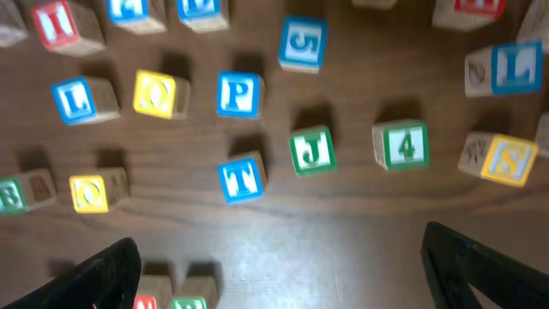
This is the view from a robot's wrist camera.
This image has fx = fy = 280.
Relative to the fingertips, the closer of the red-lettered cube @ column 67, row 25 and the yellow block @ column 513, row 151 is the yellow block.
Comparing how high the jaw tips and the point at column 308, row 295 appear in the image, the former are higher.
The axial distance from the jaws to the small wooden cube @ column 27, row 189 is 13 cm.
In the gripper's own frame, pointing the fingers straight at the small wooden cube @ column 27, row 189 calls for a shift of 21 cm left and 5 cm down.
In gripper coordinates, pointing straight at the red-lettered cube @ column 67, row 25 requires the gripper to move up.
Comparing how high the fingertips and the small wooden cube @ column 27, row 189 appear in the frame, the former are lower.
